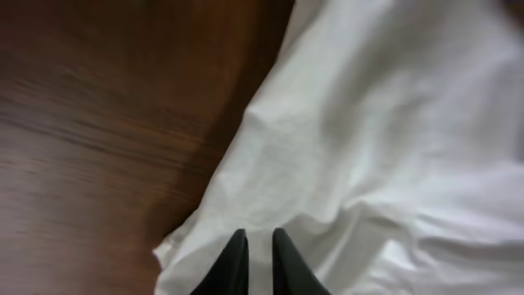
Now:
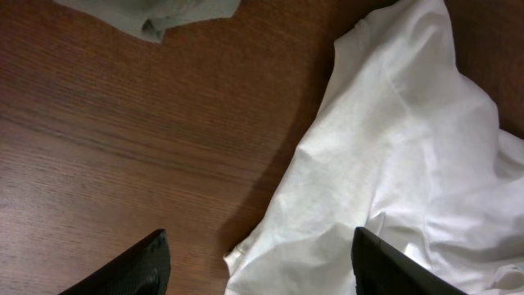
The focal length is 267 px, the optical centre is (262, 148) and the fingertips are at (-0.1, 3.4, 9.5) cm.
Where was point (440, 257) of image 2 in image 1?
[428, 257]
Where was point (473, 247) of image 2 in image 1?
[473, 245]
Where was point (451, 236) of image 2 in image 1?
[446, 232]
